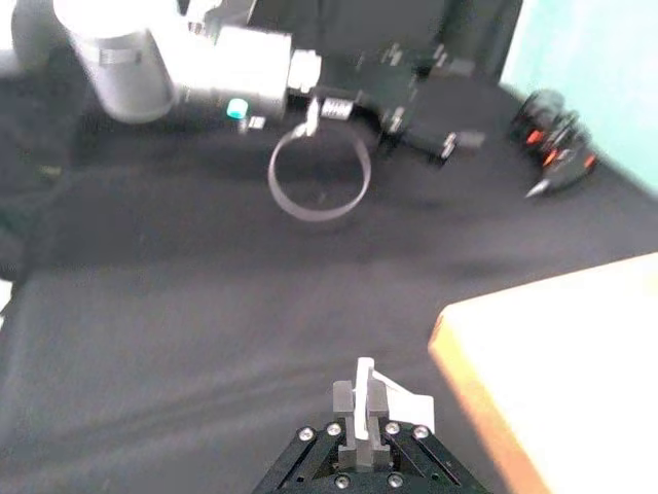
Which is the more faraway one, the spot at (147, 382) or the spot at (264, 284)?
The spot at (264, 284)

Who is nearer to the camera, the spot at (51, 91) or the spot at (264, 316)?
The spot at (264, 316)

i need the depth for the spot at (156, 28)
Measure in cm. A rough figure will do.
Approx. 26 centimeters

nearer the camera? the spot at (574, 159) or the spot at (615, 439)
The spot at (615, 439)

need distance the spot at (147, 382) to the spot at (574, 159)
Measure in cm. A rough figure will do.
Approx. 44 centimeters

